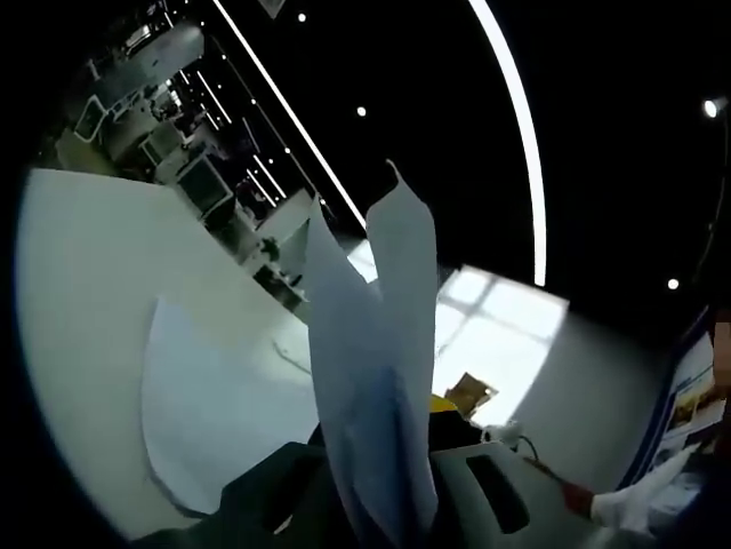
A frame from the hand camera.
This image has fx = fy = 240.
more distant of the spot at 218,412 / the spot at 529,124: the spot at 529,124
sensor-to-spot at 515,398 distance: 199 centimeters
the spot at 470,265 z-depth: 354 centimeters
